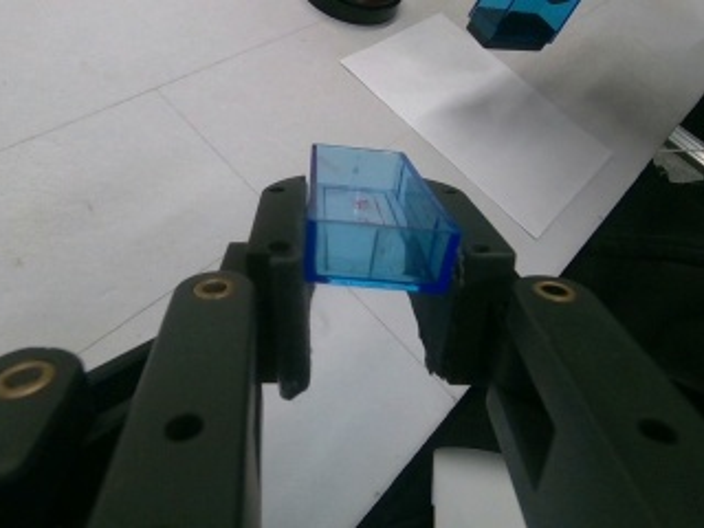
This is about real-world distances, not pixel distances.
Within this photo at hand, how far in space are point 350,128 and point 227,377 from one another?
8.34 inches

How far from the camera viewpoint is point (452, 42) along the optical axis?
1.045ft

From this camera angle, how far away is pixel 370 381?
189 millimetres

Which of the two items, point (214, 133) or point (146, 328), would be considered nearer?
point (146, 328)

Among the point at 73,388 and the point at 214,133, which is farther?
the point at 214,133

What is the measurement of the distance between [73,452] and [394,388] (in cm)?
14.5

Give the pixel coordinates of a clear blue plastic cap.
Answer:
(377, 221)

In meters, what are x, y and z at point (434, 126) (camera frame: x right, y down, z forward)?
(0.046, -0.078, 0.273)

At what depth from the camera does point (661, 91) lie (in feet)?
1.209

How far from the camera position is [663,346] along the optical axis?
0.818 feet

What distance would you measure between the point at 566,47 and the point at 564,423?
36.8 cm

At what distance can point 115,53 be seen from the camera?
0.229m

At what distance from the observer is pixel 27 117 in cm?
19.7

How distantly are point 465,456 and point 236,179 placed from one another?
152 millimetres

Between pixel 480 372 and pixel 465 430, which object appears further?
pixel 465 430

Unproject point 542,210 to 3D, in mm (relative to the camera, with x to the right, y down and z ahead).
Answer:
(104, -30, 267)

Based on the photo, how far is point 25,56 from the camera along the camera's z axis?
8.34 inches

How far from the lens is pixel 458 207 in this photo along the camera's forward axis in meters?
0.108
